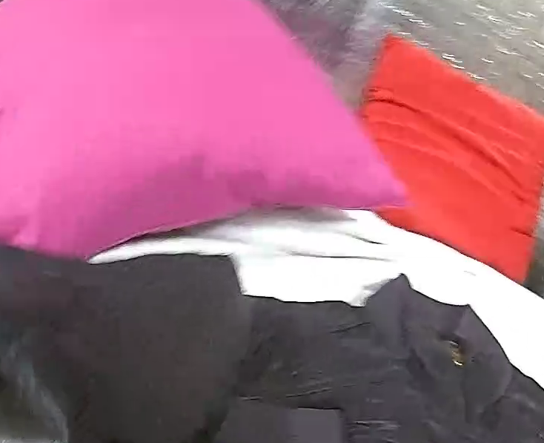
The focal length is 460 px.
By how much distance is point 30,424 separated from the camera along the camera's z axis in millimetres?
197

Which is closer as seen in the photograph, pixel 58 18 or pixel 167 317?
pixel 167 317

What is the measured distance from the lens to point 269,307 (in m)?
0.33

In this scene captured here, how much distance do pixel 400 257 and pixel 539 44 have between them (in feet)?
2.00

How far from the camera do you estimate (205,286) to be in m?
0.26

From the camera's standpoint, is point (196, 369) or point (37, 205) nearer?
point (196, 369)

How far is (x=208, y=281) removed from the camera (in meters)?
0.27

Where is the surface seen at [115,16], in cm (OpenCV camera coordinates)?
(-14.1, -19.9, 38.0)

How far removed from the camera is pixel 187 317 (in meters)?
0.24

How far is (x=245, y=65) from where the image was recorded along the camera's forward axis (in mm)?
407

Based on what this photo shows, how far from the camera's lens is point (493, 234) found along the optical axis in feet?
2.33

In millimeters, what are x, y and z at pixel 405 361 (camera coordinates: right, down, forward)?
(104, 104, 328)

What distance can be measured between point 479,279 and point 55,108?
55.0cm

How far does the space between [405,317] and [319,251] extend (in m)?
0.12

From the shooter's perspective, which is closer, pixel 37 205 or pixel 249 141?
pixel 37 205

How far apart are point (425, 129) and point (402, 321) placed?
1.590 feet

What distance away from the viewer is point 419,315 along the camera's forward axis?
0.39 meters

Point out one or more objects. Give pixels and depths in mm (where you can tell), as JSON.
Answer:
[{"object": "black jacket", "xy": [245, 387]}, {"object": "pink pillow", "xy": [156, 113], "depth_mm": 338}]
